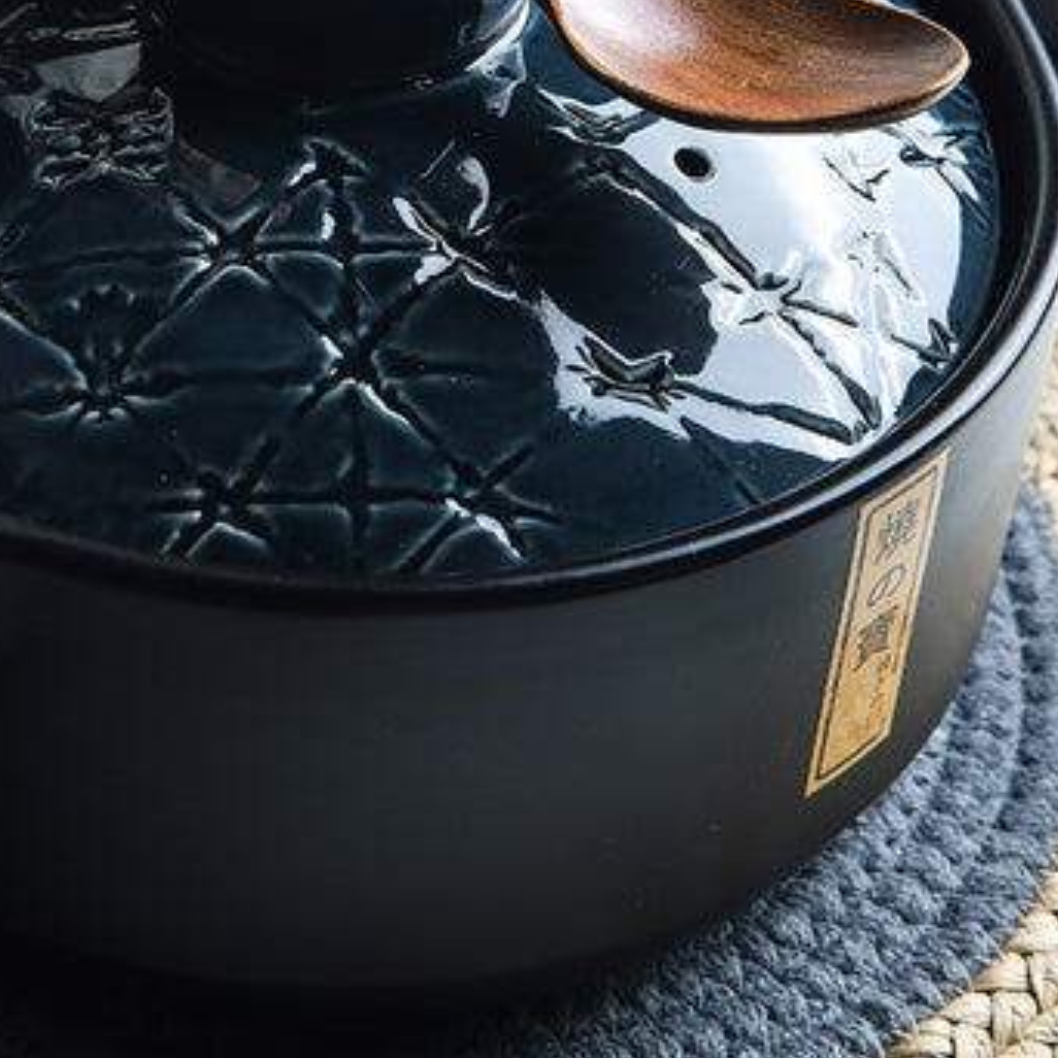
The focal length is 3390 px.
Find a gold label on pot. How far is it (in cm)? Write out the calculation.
Pixel: (877, 623)
Edge pixels: (818, 790), (941, 453)
Apparent size = sqrt((941 - 818)**2 + (790 - 453)**2) = 359 px
Real size ~ 5.4 cm
Distance = focal length * real size / apparent size = 3390 * 5.4 / 359 = 51.0 cm
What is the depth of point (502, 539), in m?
0.48
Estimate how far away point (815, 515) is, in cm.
48.4
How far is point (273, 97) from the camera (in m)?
0.53
